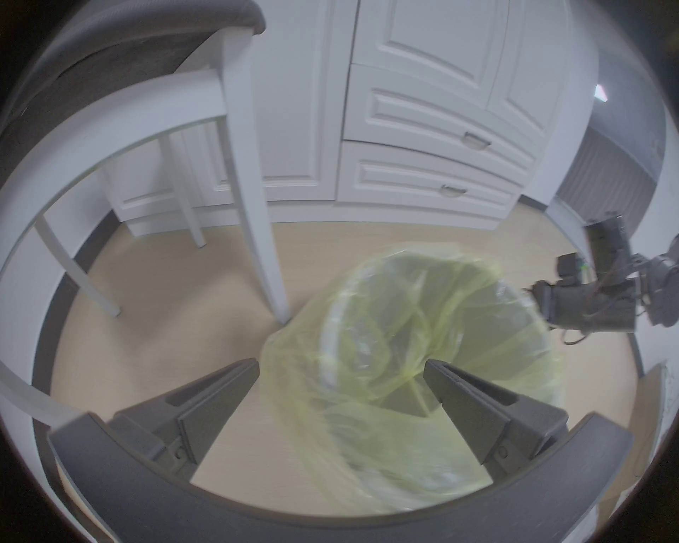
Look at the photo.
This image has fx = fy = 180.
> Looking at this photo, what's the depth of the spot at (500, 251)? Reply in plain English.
About 62.1 cm.
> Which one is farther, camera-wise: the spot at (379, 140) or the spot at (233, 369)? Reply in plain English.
It's the spot at (379, 140).
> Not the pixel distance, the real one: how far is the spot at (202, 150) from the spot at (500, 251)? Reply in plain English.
Approximately 109.2 cm.
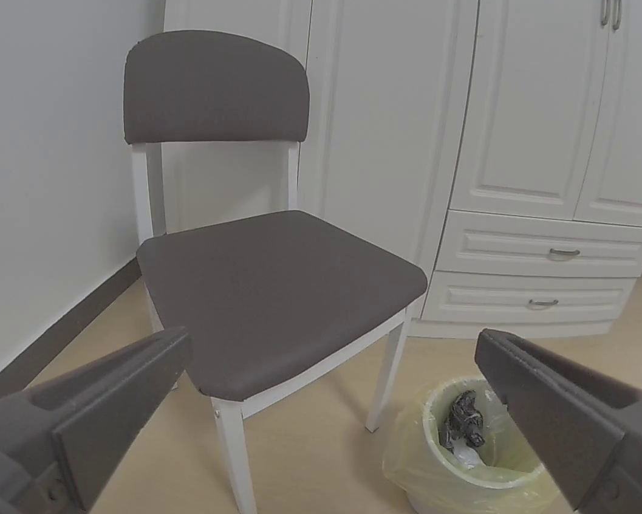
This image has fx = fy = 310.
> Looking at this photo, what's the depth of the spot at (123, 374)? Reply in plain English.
About 7.1 cm.
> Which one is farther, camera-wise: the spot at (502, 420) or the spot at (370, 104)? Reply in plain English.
It's the spot at (370, 104).
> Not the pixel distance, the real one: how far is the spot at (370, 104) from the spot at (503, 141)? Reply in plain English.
Approximately 35.7 cm.
